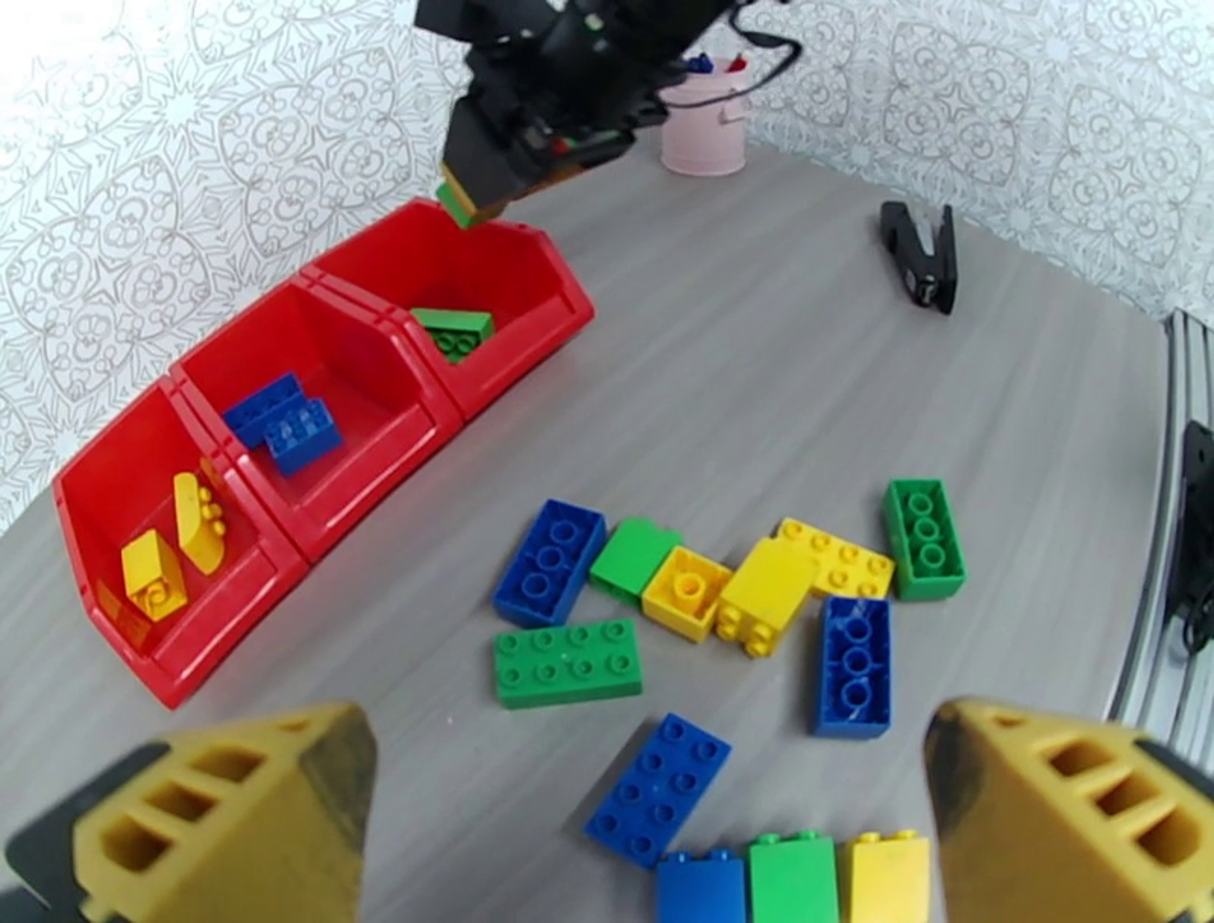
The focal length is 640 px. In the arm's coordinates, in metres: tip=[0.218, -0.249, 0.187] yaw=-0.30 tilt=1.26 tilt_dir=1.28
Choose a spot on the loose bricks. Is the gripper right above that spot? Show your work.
Loose bricks: pixel (713, 583)
Spot straight below the gripper: (654, 863)
Gap right in the picture ≈ 0.030 m
Gap up in the picture ≈ 0.133 m
Picture right, in the arm's axes = (cos(yaw), sin(yaw)) = (cos(-0.30), sin(-0.30)) = (0.955, -0.296)
Picture up, in the arm's axes = (-sin(yaw), cos(yaw)) = (0.296, 0.955)
Move = gap right × picture right + gap up × picture up = 0.030 × (0.955, -0.296) + 0.133 × (0.296, 0.955) = (0.068, 0.118) m
Goal = tip + move = (0.218, -0.249) + (0.068, 0.118) = (0.286, -0.131) m
Distance to move = √(0.068² + 0.118²) = 0.136 m
Lined up (within 0.02 m)? 0.136 ≥ 0.02, so no
